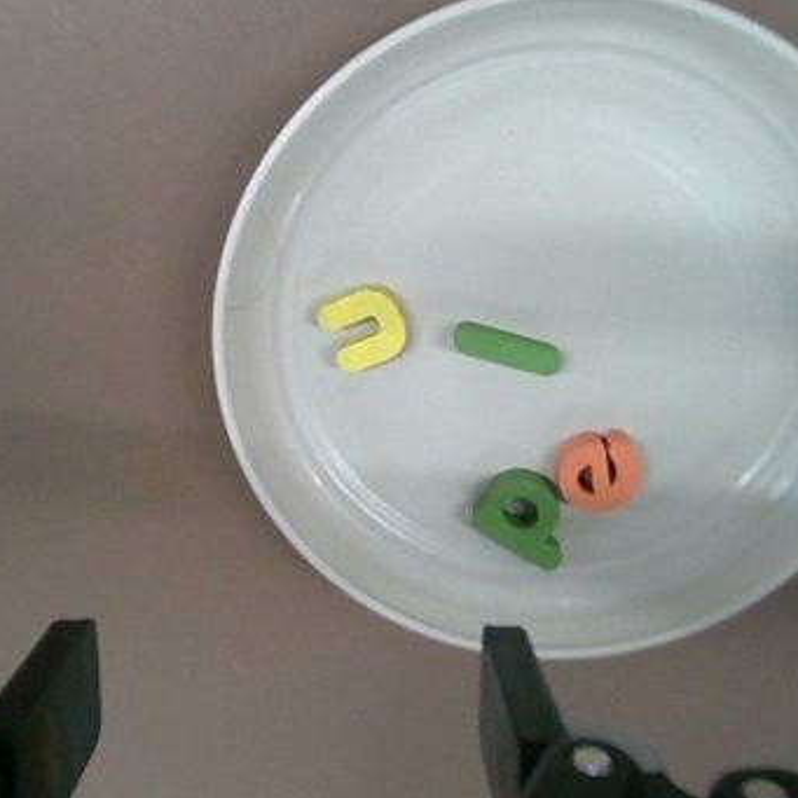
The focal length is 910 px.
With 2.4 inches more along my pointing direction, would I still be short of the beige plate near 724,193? yes
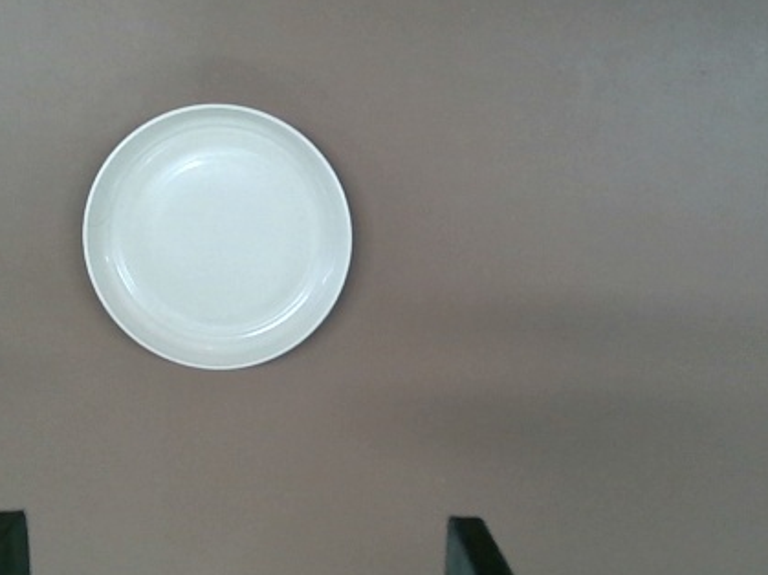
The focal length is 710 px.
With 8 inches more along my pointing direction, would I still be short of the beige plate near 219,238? yes
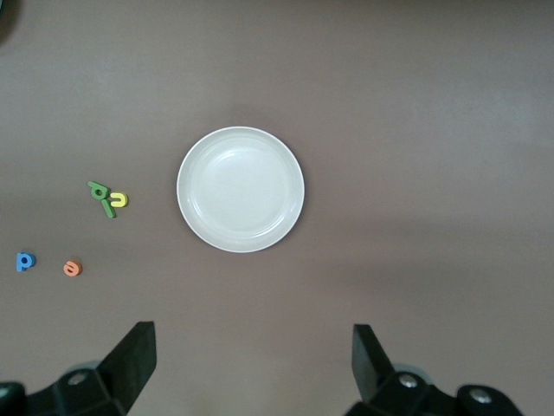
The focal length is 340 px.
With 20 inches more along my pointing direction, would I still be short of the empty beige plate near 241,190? no
